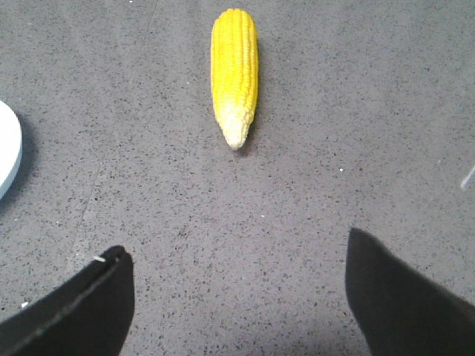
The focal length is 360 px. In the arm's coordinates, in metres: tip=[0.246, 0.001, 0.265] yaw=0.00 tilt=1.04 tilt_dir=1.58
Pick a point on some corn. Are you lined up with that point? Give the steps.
Corn: at (234, 62)
Spot straight below the gripper: below the picture
Offset right in the picture ≈ -0.004 m
Offset up in the picture ≈ 0.255 m
Picture right, in the arm's axes = (cos(yaw), sin(yaw)) = (cos(0.00), sin(0.00)) = (1.000, 0.000)
Picture up, in the arm's axes = (-sin(yaw), cos(yaw)) = (0.000, 1.000)
Move = offset right · picture right + offset up · picture up = -0.004 · (1.000, 0.000) + 0.255 · (0.000, 1.000) = (-0.004, 0.255) m
Target = tip + move = (0.246, 0.001) + (-0.004, 0.255) = (0.242, 0.256) m
Distance to move = √((-0.004)² + 0.255²) = 0.255 m
Lined up (within 0.02 m)? 0.255 ≥ 0.02, so no
